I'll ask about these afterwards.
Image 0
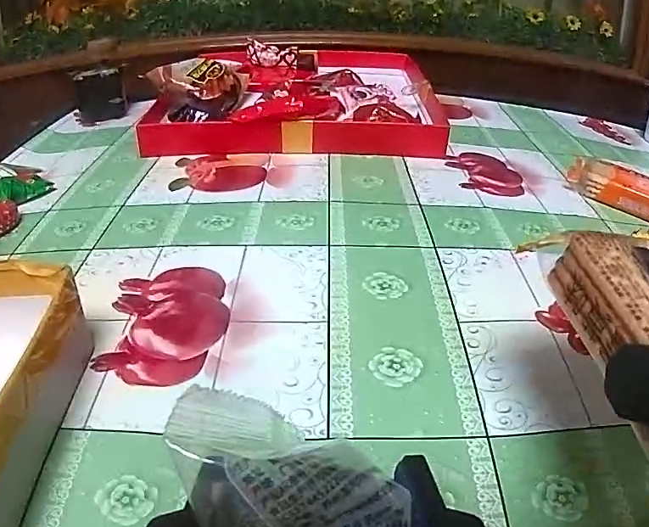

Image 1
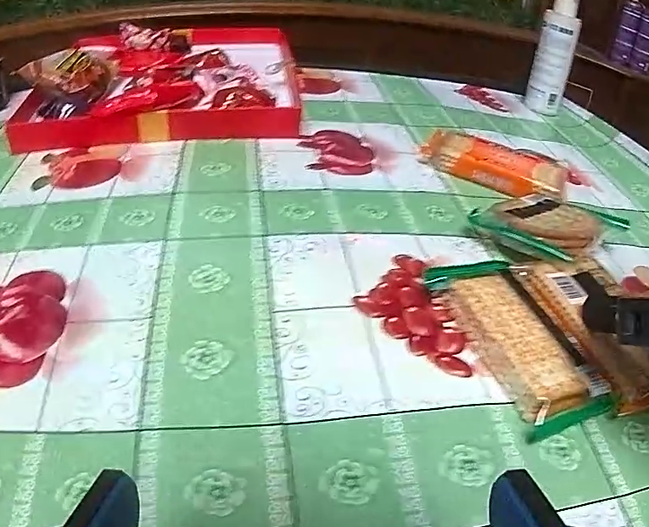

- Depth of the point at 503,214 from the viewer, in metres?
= 0.323
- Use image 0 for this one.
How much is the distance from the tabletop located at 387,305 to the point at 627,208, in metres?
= 0.249
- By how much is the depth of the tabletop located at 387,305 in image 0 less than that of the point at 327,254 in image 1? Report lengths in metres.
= 0.054
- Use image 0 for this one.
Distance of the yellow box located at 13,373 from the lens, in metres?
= 0.145
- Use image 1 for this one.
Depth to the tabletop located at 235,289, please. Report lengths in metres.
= 0.274
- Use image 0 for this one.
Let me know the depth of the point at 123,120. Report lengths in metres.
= 0.531
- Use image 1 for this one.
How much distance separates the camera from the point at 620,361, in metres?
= 0.231
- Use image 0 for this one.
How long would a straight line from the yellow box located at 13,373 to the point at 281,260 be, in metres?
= 0.162
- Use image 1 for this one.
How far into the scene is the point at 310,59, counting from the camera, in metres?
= 1.222
